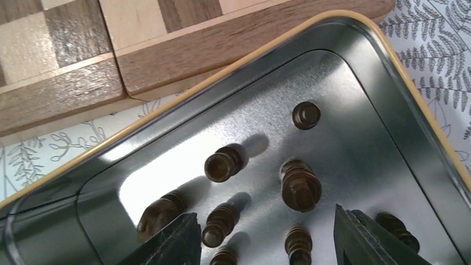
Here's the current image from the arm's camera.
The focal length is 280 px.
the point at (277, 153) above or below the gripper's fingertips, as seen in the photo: Above.
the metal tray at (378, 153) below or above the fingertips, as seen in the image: Above.
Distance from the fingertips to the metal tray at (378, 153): 9.0 centimeters.
